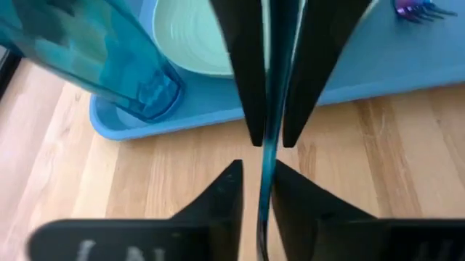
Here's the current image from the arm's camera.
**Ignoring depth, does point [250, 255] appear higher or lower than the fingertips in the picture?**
Point [250, 255] is lower in the picture.

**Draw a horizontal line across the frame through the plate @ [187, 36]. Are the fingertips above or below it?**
In the frame, the fingertips are below the plate @ [187, 36].

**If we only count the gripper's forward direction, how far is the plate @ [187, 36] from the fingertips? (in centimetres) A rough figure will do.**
I'd say 19 centimetres.

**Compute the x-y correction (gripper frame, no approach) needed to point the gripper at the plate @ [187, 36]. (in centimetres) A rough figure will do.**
Shift 6 centimetres left and 7 centimetres up.

